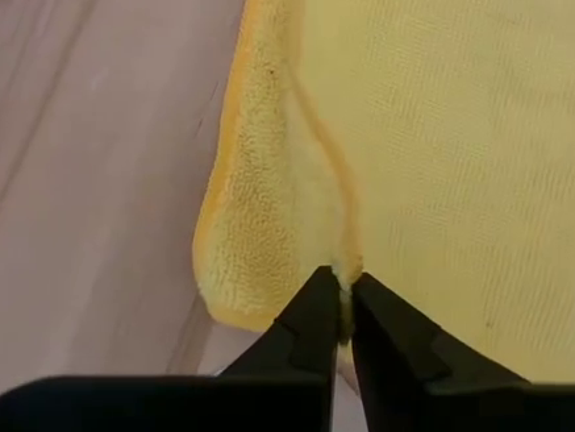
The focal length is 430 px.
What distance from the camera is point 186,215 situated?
14.6cm

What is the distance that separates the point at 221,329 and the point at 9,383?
7.1 centimetres

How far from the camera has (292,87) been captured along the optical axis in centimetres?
14.2

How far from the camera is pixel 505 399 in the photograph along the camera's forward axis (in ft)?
0.131

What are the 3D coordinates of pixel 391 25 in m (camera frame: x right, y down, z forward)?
(0.036, -0.067, 0.147)

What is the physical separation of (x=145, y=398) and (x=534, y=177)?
0.514 ft

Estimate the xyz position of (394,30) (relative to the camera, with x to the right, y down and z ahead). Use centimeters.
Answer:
(3.7, -6.5, 14.7)

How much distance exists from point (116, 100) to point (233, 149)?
0.043 metres

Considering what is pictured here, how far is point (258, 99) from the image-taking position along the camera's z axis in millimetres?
138

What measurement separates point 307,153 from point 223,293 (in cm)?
5.3

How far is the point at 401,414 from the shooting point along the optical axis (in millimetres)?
67

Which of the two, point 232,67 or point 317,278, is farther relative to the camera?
point 232,67

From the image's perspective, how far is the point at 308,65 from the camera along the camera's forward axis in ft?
0.473

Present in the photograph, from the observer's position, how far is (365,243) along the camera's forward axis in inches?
5.77

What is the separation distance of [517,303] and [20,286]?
17.2 centimetres

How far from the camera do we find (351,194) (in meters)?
0.145

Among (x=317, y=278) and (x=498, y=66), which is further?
(x=498, y=66)

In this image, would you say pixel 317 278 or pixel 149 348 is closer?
pixel 317 278

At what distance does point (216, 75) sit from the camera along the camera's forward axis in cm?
14.5

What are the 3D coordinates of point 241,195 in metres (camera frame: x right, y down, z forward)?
(-0.015, -0.007, 0.138)

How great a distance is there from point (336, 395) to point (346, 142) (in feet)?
0.285
